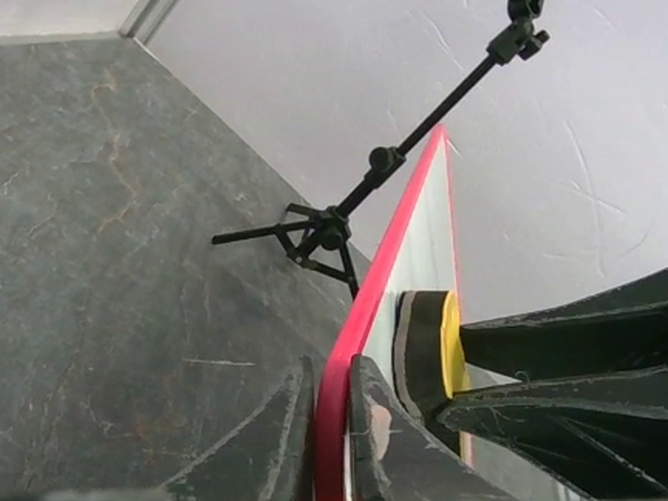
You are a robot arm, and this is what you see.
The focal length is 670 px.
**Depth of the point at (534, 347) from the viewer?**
~23.2 centimeters.

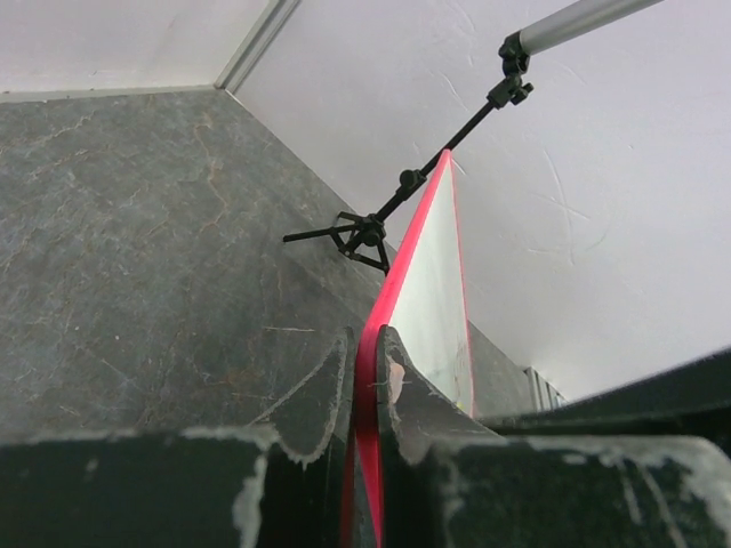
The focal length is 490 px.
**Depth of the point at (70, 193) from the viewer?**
~40.1 centimeters.

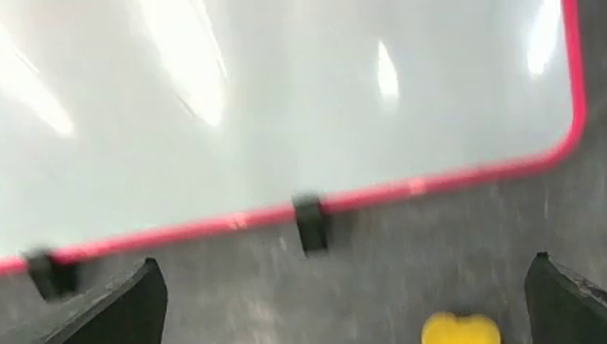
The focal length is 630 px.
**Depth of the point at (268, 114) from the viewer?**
~30.3 centimeters.

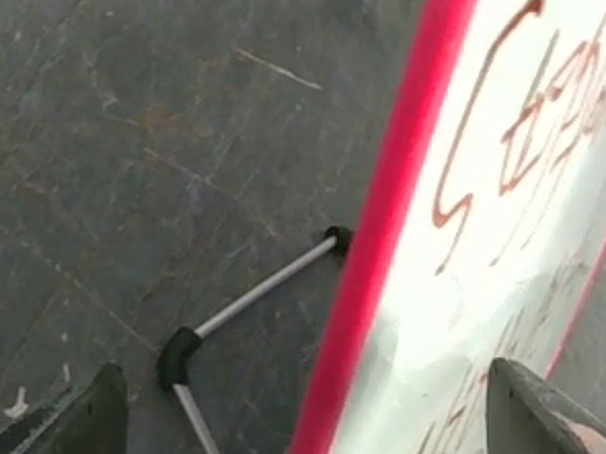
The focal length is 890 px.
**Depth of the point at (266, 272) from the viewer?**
~40.7 centimeters.

